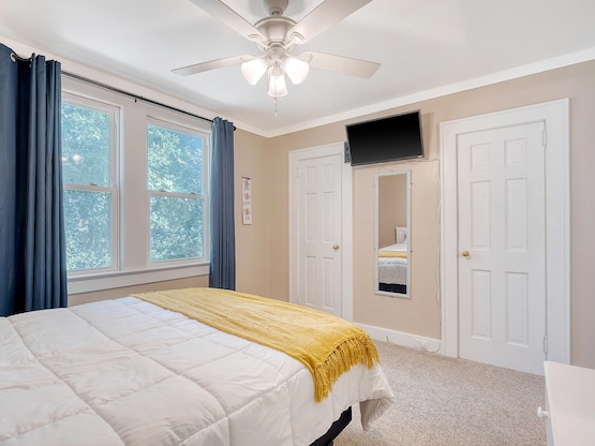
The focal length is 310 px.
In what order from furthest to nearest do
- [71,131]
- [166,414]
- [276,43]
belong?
1. [71,131]
2. [276,43]
3. [166,414]

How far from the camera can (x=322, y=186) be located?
377cm

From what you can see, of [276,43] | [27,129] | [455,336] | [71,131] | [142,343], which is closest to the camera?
[142,343]

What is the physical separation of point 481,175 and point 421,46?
4.13 feet

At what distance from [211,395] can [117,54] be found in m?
2.47

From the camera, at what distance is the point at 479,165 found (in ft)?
9.35

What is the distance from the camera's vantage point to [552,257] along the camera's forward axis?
8.39ft

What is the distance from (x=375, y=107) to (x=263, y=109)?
1.23 metres

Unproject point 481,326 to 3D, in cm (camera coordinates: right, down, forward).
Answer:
(164, 93, 285)

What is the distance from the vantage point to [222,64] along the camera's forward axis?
1835 millimetres

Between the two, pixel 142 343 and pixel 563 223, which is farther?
pixel 563 223

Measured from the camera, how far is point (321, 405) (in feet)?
4.34

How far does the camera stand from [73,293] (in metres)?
2.32

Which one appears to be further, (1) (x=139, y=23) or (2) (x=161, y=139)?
(2) (x=161, y=139)

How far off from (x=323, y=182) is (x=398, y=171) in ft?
2.93

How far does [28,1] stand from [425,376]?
373 centimetres

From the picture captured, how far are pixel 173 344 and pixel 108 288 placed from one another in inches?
63.1

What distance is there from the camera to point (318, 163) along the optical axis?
3.78 meters

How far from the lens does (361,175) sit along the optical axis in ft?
11.4

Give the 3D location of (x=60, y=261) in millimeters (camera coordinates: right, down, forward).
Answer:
(-1726, 276, 2130)

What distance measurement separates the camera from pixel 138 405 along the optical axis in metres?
0.88

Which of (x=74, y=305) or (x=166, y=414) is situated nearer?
(x=166, y=414)

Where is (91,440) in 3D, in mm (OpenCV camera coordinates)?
(-515, 542, 736)
